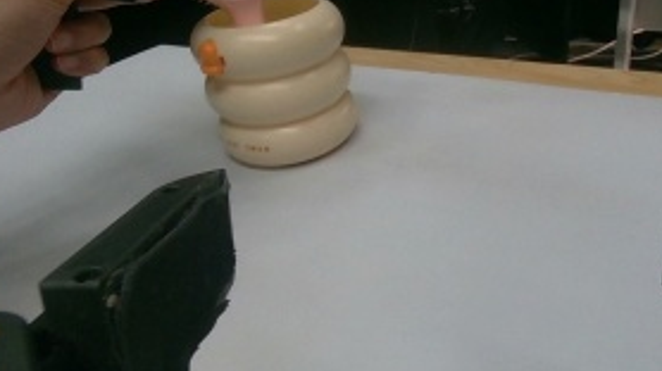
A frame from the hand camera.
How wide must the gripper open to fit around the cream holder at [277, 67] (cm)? 9.5 cm.
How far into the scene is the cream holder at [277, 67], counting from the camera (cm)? 32.0 cm.
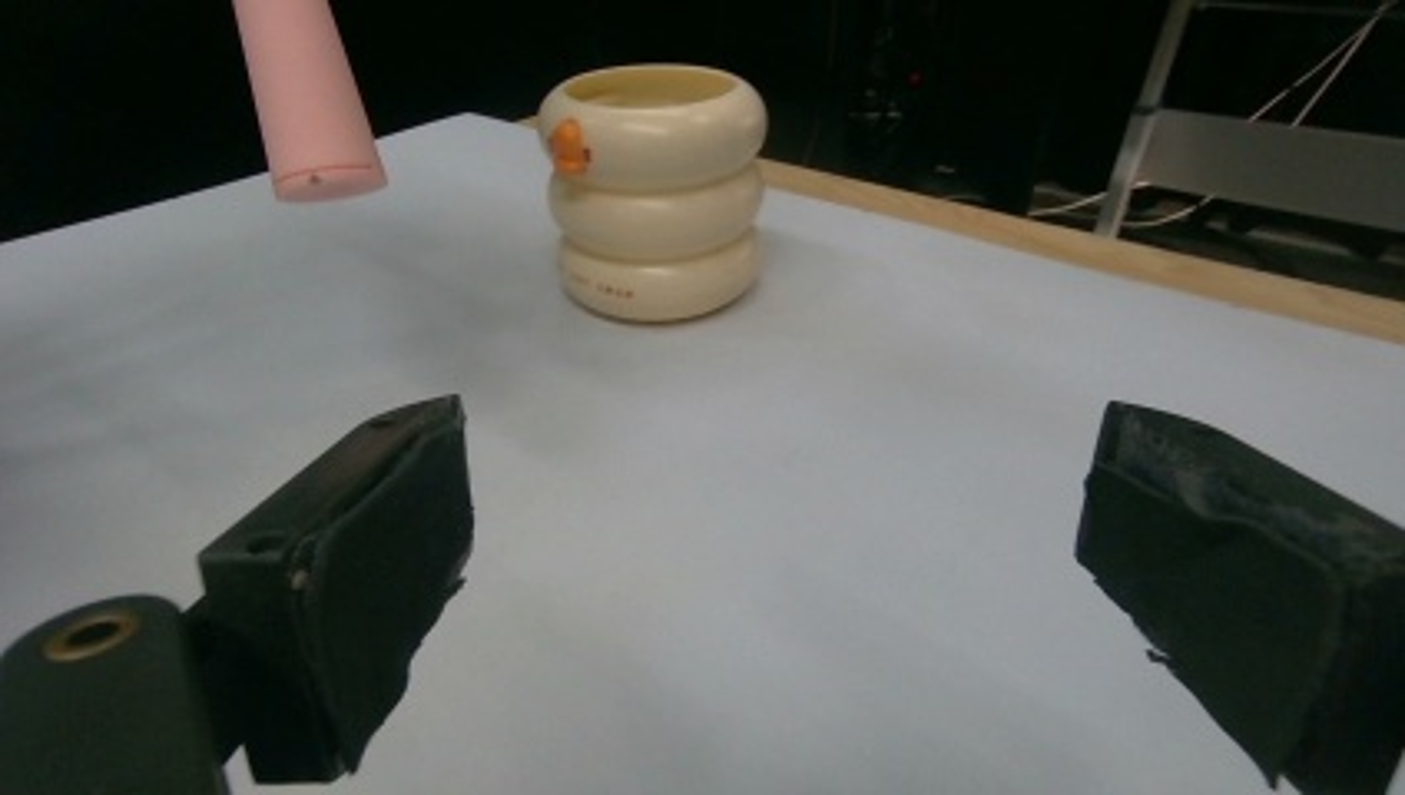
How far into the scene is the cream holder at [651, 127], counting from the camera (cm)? 28.9 cm.
